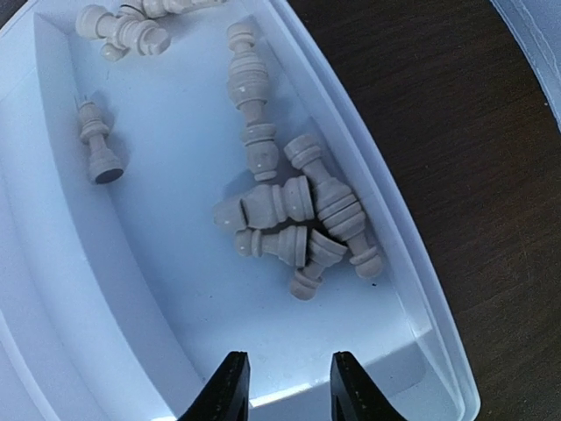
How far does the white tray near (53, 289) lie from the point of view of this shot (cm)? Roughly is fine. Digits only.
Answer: 13
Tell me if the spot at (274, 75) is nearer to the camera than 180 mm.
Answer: yes
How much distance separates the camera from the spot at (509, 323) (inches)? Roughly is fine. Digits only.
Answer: 5
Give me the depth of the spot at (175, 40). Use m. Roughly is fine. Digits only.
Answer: 0.12
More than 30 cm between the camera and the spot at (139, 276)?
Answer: no
